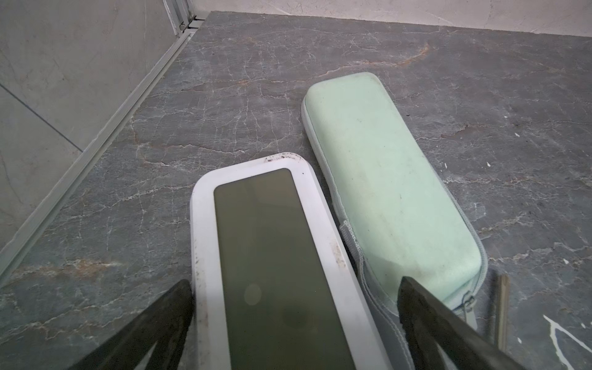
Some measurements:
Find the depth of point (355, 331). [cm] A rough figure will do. 8 cm
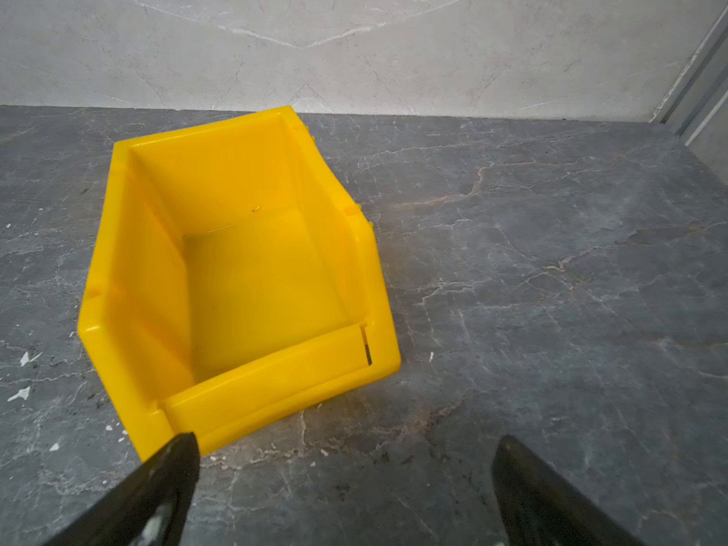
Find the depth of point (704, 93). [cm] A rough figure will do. 35 cm
